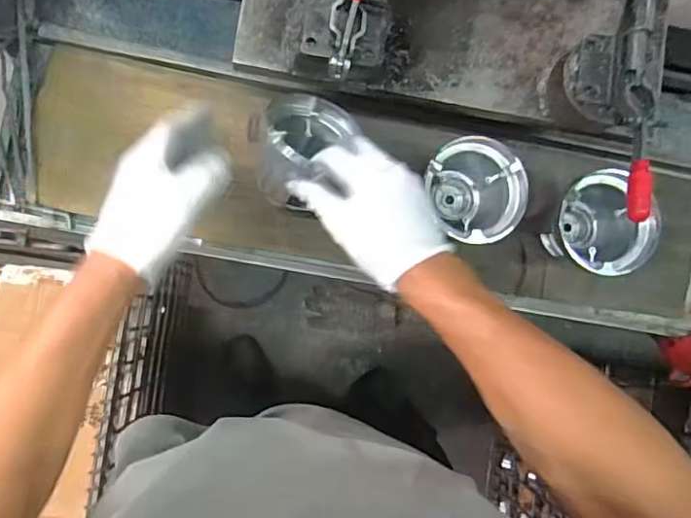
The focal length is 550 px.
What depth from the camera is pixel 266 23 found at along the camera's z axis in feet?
1.381

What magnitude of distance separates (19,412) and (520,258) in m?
0.464

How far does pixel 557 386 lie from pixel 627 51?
0.238 metres

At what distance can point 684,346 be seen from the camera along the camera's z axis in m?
0.588

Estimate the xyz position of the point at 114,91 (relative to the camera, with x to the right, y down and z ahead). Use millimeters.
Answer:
(-222, -161, 512)

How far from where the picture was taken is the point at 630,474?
0.342 meters

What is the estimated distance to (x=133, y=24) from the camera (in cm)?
58.6

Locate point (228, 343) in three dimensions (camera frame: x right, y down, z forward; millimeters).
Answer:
(-280, 200, 1295)

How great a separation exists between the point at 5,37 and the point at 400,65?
14.32 inches

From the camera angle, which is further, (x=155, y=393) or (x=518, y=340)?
(x=155, y=393)

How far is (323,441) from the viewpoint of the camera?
1.374ft

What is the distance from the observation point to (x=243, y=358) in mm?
1306

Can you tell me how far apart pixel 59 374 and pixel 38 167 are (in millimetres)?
247

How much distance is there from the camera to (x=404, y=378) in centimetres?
132.3

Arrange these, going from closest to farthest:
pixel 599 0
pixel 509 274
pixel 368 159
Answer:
pixel 368 159
pixel 599 0
pixel 509 274

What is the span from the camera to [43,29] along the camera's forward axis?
0.494 meters

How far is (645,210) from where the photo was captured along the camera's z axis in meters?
0.361

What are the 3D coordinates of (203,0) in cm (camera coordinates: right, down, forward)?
(-15.9, -28.9, 60.0)

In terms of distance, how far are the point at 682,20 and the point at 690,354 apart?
32.9cm

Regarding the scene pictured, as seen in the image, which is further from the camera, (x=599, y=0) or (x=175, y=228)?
(x=599, y=0)

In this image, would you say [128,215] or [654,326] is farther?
[654,326]

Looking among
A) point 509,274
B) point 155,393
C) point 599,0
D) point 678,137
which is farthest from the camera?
point 155,393

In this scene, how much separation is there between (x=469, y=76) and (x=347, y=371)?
0.982 meters
